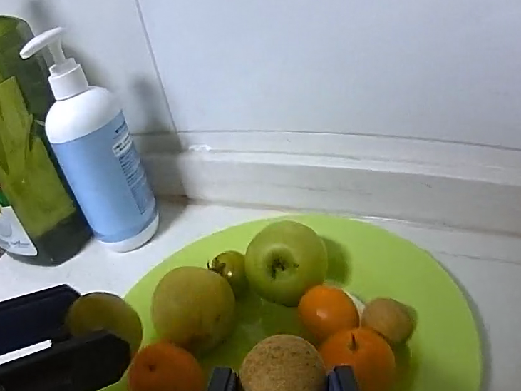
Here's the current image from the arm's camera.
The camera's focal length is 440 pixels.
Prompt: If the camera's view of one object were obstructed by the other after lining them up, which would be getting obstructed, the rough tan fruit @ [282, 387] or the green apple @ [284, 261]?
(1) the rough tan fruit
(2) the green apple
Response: 2

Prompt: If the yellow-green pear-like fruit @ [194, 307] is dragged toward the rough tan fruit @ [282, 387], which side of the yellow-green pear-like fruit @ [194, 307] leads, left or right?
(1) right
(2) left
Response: 1

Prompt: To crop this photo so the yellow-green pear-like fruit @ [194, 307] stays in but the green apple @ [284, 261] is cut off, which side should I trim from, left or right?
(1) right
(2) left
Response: 1

